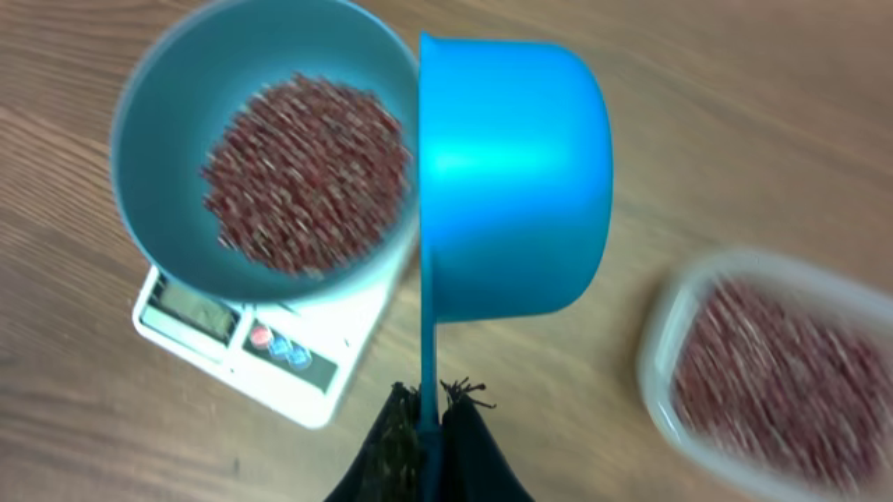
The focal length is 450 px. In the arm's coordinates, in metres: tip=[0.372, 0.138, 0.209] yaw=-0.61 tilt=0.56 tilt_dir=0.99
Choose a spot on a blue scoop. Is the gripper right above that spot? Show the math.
Blue scoop: at (516, 173)
Where the gripper would land: (449, 342)
Gap right in the image ≈ 0.016 m
Gap up in the image ≈ 0.050 m
Image right, in the arm's axes = (cos(yaw), sin(yaw)) = (cos(-0.61), sin(-0.61)) = (0.820, -0.573)
Image up, in the arm's axes = (-sin(yaw), cos(yaw)) = (0.573, 0.820)
Move = gap right * image right + gap up * image up = 0.016 * (0.820, -0.573) + 0.050 * (0.573, 0.820) = (0.042, 0.032) m
Goal = tip + move = (0.372, 0.138) + (0.042, 0.032) = (0.414, 0.170) m
Length of the move = sqrt(0.042^2 + 0.032^2) = 0.053 m
Lined up (within 0.02 m)? 0.053 >= 0.02, so no
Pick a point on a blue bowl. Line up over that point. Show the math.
Blue bowl: at (243, 42)
Where the gripper would land: (449, 342)
Gap right in the image ≈ -0.119 m
Gap up in the image ≈ 0.173 m
Image right, in the arm's axes = (cos(yaw), sin(yaw)) = (cos(-0.61), sin(-0.61)) = (0.820, -0.573)
Image up, in the arm's axes = (-sin(yaw), cos(yaw)) = (0.573, 0.820)
Move = gap right * image right + gap up * image up = -0.119 * (0.820, -0.573) + 0.173 * (0.573, 0.820) = (0.002, 0.210) m
Goal = tip + move = (0.372, 0.138) + (0.002, 0.210) = (0.374, 0.348) m
Length of the move = sqrt(0.002^2 + 0.210^2) = 0.210 m
Already lined up (within 0.02 m)? 0.210 >= 0.02, so no
